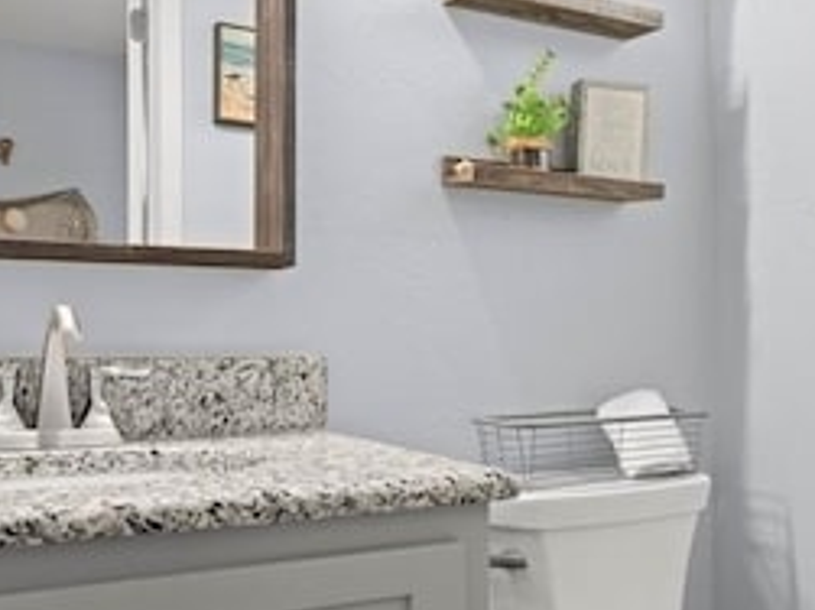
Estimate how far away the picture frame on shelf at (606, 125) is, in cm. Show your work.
Endpoints: (609, 82), (610, 179)
Actual size ~ 17.4 cm
Size in pixels = sqrt((610 - 609)**2 + (179 - 82)**2) = 97 px
Focal length ~ 1000 px
Distance from the camera = focal length * actual size / size in pixels = 1000 * 17.4 / 97 = 179.4 cm
